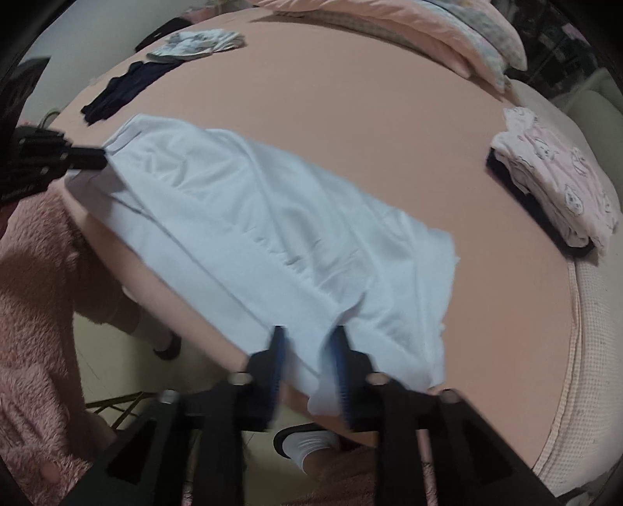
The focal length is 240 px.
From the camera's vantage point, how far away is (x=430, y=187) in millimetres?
221

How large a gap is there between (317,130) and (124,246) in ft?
0.783

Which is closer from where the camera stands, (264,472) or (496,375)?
(496,375)

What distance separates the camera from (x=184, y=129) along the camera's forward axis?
0.668ft

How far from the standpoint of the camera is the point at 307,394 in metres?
0.134

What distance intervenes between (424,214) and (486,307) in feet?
0.350

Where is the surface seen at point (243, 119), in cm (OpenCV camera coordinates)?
(-8.6, -18.9, 25.1)

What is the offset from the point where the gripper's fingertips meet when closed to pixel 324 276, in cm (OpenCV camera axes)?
(0.7, -3.2, 1.9)

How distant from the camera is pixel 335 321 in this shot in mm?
135

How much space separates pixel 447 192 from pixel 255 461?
2.301 feet

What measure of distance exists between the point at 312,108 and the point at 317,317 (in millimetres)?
267

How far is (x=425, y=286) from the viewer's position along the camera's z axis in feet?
0.450

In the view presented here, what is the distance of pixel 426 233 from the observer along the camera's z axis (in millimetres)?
157

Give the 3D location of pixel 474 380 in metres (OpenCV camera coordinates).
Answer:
(0.138, 0.093, 0.152)

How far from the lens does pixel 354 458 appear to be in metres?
0.250

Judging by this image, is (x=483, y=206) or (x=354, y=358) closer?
(x=354, y=358)

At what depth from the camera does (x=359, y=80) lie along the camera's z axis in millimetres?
306

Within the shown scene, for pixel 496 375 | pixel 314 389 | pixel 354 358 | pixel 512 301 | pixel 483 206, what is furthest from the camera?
pixel 483 206

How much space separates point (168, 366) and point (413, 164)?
73.6 centimetres

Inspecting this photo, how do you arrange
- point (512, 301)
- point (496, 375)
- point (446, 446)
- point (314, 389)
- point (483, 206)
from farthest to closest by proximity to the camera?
point (483, 206) > point (512, 301) > point (496, 375) > point (314, 389) > point (446, 446)

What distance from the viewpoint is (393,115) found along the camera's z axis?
0.267 meters

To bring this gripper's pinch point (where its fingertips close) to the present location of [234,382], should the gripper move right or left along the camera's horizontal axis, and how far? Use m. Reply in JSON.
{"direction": "left", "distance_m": 0.028}

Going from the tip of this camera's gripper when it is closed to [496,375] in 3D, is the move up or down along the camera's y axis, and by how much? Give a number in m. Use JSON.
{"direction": "down", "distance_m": 0.059}

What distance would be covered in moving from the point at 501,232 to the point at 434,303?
6.66 inches

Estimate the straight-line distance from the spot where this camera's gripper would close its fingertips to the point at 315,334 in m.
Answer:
0.008

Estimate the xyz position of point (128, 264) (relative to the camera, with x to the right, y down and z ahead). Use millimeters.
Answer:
(-164, -4, 170)

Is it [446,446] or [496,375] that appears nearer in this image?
[446,446]
